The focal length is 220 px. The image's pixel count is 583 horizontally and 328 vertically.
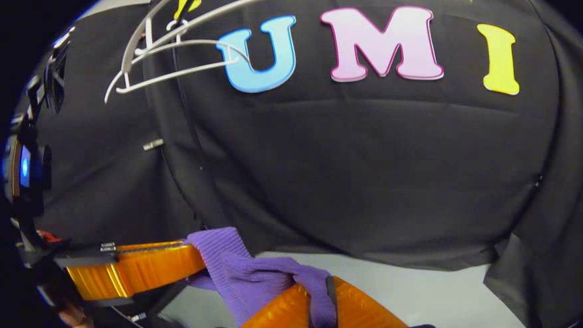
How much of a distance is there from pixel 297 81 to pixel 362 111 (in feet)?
0.793

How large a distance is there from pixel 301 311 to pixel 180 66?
1055mm

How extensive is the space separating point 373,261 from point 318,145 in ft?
2.269

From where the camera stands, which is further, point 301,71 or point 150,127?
point 150,127

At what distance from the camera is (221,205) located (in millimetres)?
1050

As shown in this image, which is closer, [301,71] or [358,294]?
[358,294]

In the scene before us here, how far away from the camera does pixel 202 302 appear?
0.978 metres

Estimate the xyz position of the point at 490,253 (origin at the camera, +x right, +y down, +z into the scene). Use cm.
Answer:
(97.4, 48.6, 62.2)

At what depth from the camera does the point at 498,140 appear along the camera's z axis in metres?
0.477

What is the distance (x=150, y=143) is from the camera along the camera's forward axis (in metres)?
0.956

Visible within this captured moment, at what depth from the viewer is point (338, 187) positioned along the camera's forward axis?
0.796m

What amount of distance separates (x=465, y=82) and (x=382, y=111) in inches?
12.31

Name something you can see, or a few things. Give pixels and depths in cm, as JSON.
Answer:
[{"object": "pale grey floor", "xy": [426, 299], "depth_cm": 61.9}]

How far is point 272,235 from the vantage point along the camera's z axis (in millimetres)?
1091

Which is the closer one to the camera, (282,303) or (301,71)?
(282,303)

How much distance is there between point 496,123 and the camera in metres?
0.462

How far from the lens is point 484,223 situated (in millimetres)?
600

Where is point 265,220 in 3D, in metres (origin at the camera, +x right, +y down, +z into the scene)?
(-0.138, 0.321, 1.048)
